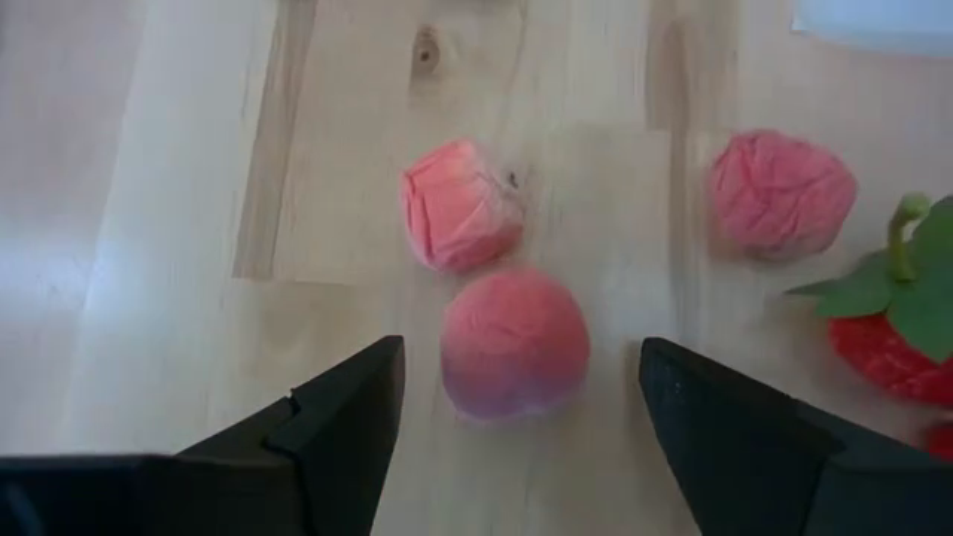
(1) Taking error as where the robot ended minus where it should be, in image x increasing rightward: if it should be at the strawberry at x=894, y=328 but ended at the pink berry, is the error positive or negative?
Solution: negative
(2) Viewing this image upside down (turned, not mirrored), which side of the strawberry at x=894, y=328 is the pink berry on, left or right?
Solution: right
